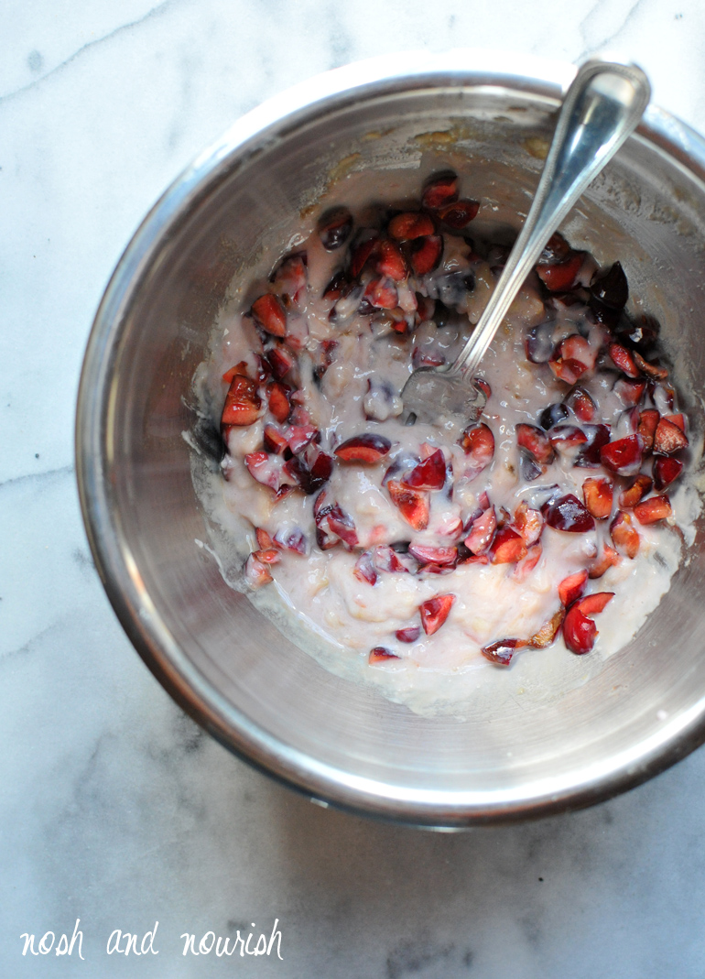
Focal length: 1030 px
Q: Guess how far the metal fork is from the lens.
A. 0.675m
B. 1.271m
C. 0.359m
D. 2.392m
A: C. 0.359m
